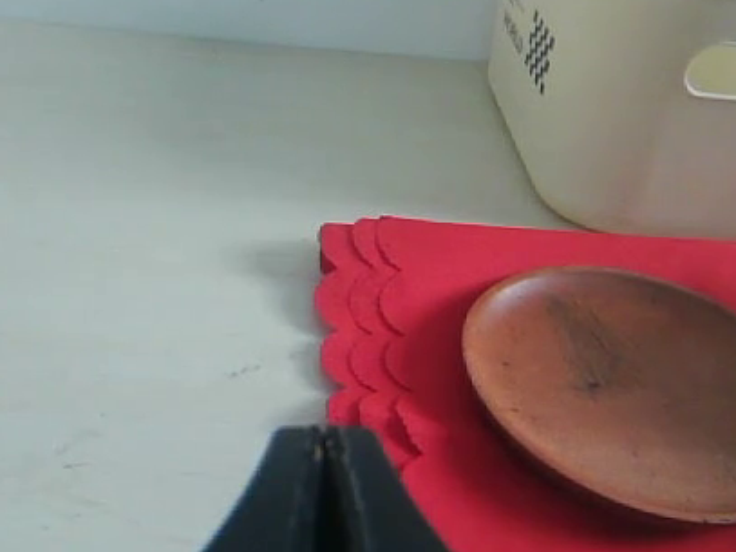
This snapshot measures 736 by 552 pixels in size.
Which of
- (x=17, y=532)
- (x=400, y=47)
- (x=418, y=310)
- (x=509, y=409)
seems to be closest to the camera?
(x=17, y=532)

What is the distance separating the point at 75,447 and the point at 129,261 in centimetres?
11.7

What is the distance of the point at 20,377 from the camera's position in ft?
1.175

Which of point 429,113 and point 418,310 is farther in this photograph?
point 429,113

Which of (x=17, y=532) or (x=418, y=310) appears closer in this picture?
(x=17, y=532)

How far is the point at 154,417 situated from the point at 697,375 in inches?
9.00

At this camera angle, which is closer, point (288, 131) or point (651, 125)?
point (651, 125)

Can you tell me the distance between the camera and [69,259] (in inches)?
16.62

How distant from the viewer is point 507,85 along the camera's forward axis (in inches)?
22.36

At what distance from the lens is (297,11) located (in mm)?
636

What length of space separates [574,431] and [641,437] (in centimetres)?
2.7

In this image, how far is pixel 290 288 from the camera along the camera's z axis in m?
0.425

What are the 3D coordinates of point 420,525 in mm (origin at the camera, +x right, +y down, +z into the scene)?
(5, 25, 91)

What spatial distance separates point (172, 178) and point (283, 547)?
1.397 ft

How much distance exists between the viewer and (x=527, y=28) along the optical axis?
0.525 m

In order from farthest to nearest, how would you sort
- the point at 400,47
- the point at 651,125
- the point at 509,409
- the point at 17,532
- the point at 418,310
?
1. the point at 400,47
2. the point at 651,125
3. the point at 418,310
4. the point at 509,409
5. the point at 17,532

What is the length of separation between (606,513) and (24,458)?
0.214 meters

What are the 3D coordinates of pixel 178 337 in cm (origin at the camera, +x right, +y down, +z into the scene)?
(-8.3, 2.7, 38.8)

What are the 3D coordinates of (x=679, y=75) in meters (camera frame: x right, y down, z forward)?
(0.146, -0.095, 0.428)

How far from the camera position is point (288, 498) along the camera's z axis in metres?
0.094

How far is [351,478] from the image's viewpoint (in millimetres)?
99

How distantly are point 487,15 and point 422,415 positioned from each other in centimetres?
38.1

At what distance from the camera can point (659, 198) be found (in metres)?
0.475
